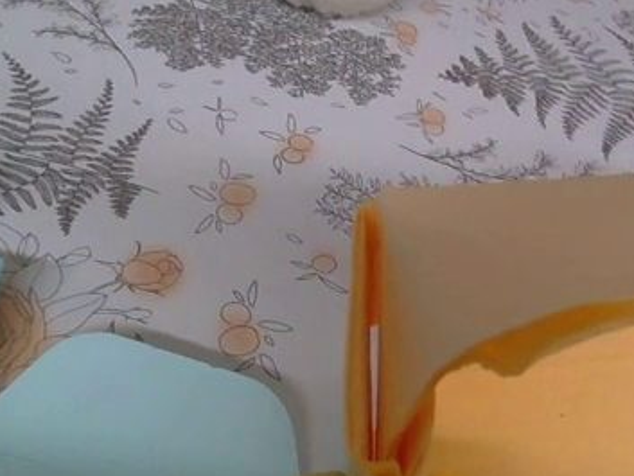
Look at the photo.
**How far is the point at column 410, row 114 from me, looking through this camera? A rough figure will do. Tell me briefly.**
301 mm.

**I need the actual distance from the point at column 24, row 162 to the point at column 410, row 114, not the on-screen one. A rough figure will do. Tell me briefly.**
Around 153 mm, point to point.

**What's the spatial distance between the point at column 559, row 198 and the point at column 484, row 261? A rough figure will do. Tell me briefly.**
I'd say 16 mm.

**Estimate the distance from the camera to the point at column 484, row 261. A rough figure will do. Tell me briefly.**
About 64 mm.

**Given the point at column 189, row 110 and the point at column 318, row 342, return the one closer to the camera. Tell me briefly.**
I'd say the point at column 318, row 342.

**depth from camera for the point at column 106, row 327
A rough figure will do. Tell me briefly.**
About 223 mm.

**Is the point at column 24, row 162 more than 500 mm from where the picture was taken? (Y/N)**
N.

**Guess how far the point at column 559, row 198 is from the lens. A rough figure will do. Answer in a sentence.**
The camera is 75 mm from the point at column 559, row 198.

